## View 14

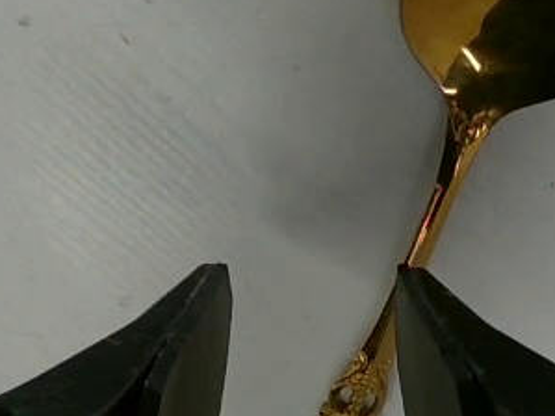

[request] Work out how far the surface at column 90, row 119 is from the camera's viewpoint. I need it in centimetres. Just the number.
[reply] 15.5
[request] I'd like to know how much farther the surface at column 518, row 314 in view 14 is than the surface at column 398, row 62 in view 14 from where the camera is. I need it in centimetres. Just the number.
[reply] 3.8
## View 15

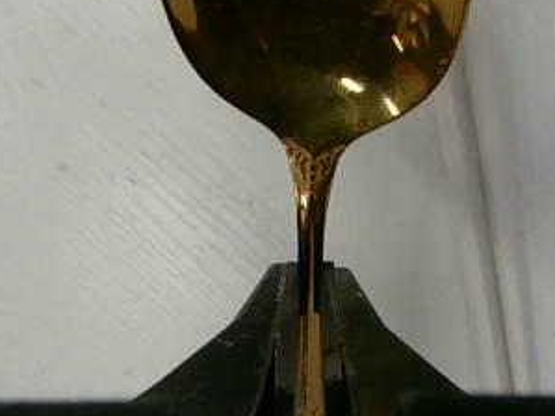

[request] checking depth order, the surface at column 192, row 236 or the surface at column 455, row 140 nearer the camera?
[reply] surface at column 455, row 140
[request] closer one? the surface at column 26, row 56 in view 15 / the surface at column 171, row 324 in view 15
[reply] surface at column 26, row 56 in view 15
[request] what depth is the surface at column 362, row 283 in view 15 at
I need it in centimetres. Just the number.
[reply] 20.7
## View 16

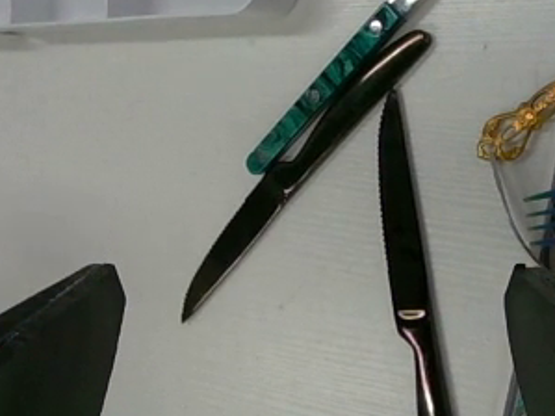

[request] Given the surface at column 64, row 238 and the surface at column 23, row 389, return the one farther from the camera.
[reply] surface at column 64, row 238
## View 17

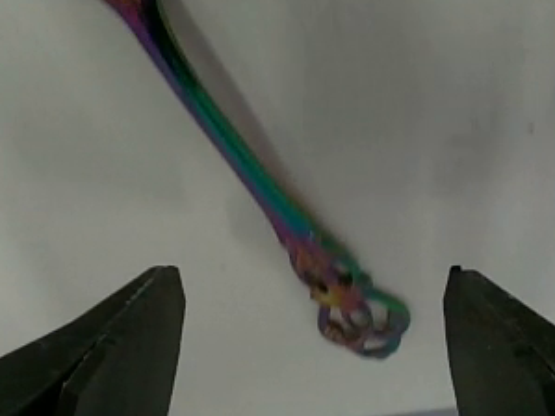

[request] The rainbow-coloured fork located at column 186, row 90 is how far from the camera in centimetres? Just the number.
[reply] 14.0
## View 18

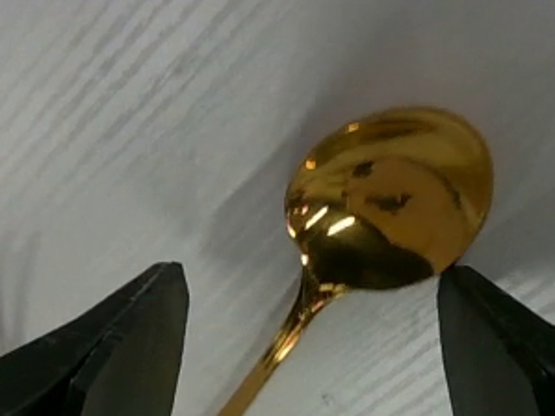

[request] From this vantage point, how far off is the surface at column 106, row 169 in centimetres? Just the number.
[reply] 15.7
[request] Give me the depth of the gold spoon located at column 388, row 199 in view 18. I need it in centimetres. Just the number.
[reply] 13.5
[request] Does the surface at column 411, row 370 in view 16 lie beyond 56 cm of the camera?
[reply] No.
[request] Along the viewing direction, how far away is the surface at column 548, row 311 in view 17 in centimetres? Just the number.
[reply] 21.2
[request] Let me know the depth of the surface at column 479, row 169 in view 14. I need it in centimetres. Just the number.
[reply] 15.0
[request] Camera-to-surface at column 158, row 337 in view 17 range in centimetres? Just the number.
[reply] 12.9
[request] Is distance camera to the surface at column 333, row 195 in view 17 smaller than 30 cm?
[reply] Yes.
